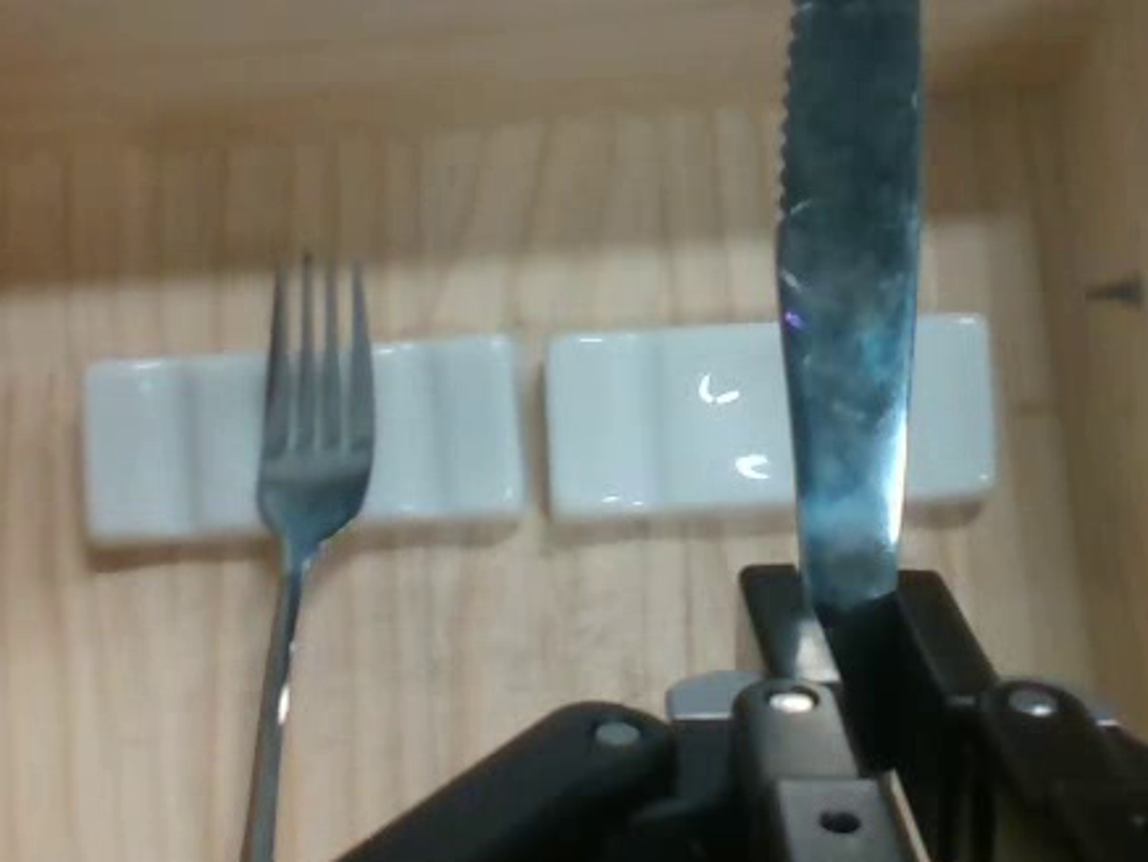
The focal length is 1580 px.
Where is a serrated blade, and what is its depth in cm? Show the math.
Position in the image: (852, 85)
Edges: (782, 182), (919, 186)
Apparent size = √((919 − 782)² + (186 − 182)²) = 137 px
Actual size ≈ 1.5 cm
Depth = focal length × actual size / apparent size = 1580 × 1.5 / 137 = 17.3 cm
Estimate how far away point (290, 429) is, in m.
0.383
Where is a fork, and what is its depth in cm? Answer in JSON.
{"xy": [321, 427], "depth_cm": 38.2}
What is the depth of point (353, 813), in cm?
38.2
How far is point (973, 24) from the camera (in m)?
0.379
